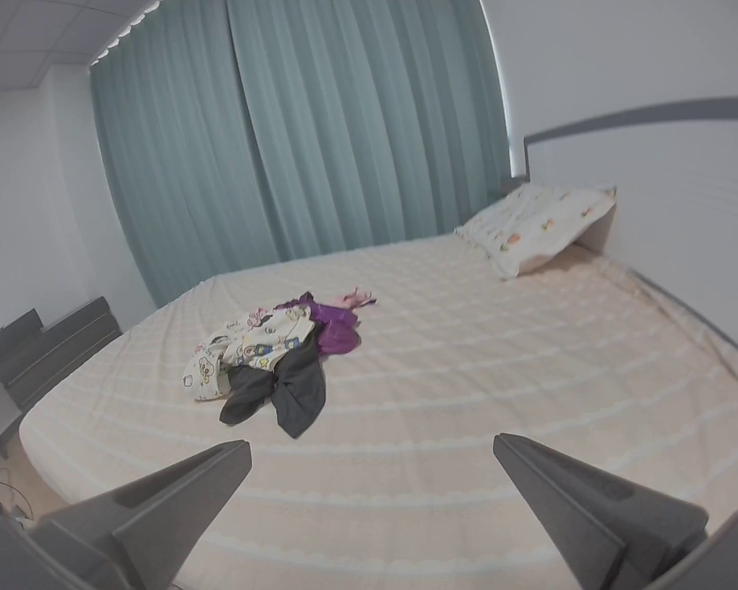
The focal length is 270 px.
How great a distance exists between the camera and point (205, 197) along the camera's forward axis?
5.848 ft

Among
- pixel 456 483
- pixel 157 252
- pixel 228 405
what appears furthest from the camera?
pixel 157 252

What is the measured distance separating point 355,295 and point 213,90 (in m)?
1.906

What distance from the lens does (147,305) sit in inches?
88.67

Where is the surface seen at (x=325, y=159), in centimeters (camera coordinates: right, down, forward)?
(-27.1, -85.8, 159.2)

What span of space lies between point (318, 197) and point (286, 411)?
1541mm

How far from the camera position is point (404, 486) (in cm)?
27.3

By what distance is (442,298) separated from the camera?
2.308ft

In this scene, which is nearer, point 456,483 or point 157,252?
point 456,483

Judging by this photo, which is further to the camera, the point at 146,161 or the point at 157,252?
the point at 157,252

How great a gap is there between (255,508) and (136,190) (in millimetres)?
2775

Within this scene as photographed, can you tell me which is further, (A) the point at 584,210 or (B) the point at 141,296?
(B) the point at 141,296

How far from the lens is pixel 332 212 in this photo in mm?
1729

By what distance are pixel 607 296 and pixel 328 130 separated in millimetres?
1645

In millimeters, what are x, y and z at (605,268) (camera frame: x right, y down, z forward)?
(694, -87, 632)

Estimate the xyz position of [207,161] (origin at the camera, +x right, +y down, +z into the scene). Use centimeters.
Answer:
(-117.0, -99.0, 166.7)

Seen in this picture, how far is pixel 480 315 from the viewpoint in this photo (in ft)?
1.915

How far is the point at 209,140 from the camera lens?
1.598 meters

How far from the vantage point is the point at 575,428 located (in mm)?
274

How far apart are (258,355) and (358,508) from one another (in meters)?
0.357

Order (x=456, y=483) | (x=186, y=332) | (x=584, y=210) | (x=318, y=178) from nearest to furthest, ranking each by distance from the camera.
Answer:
(x=456, y=483)
(x=584, y=210)
(x=186, y=332)
(x=318, y=178)

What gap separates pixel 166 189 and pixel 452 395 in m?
2.508

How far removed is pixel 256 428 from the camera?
401mm
